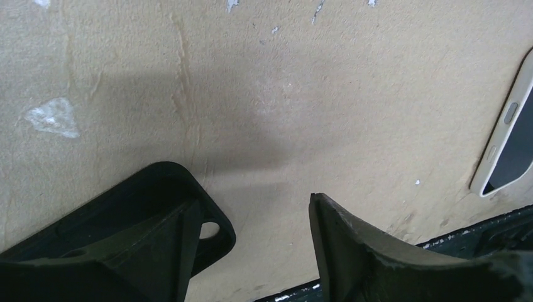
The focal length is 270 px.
Question: How far across, left or right, is the white-rimmed phone from the jaws?
a: right by 9.1 in b: left by 9.1 in
Answer: a

Question: Determine if the end effector, advanced 7 in along its pointing direction, would still be short of the white-rimmed phone.
a: Yes b: No
Answer: b

